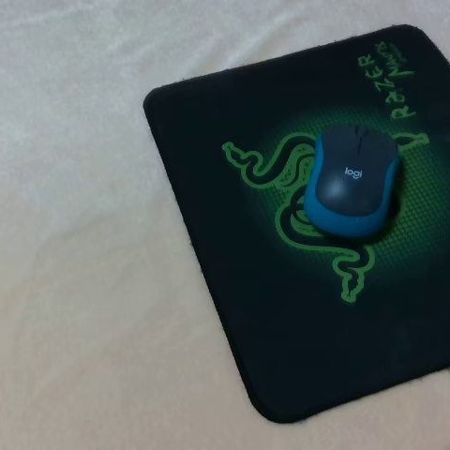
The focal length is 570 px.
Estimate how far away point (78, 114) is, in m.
0.453
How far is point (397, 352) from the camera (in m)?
0.346
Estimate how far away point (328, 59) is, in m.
0.474
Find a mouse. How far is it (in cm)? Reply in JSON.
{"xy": [355, 163], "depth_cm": 37.5}
